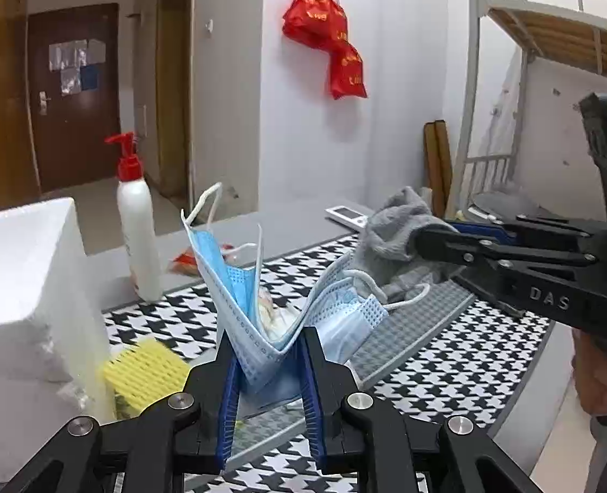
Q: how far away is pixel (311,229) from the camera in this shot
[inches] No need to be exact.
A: 23 in
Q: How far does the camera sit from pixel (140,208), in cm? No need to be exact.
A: 32 cm
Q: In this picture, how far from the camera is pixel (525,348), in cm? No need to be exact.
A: 34 cm
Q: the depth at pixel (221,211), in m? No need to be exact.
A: 1.90 m
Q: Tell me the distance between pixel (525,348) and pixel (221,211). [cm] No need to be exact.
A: 176 cm
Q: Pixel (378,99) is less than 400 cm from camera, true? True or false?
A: True
